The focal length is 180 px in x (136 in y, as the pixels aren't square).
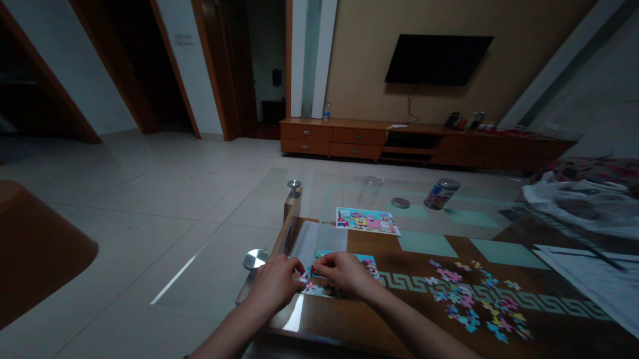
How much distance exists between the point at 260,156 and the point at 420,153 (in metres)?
1.58

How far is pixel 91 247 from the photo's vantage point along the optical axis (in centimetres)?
74.5

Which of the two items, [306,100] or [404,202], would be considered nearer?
[404,202]

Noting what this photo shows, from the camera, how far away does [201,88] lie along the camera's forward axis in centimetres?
178.8

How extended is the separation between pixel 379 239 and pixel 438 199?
1.448ft

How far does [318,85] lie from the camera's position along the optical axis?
1.70 meters

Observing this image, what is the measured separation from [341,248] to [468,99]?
208.7cm

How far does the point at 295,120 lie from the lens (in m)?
1.86

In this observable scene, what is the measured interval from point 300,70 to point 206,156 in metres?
1.40

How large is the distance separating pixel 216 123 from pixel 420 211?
2353 mm

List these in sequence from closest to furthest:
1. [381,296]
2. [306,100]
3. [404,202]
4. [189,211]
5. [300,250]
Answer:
[381,296], [404,202], [300,250], [189,211], [306,100]

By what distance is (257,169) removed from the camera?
1.59 meters

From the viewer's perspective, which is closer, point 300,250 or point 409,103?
point 300,250

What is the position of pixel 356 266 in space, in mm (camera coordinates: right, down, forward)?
(56, 181, 287)

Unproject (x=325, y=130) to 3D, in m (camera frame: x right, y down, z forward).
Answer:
(0.043, -0.571, 1.606)

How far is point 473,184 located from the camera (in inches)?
72.05

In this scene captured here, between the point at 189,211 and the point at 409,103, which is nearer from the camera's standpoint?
the point at 189,211

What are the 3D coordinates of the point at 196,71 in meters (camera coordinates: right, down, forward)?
(-1.194, -1.386, 1.663)

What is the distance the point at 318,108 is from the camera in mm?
1793

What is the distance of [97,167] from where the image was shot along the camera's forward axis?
1407mm

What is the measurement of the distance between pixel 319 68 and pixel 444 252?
76.35 inches

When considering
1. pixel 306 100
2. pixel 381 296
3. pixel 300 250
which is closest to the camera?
pixel 381 296

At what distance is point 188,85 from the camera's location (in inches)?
69.68
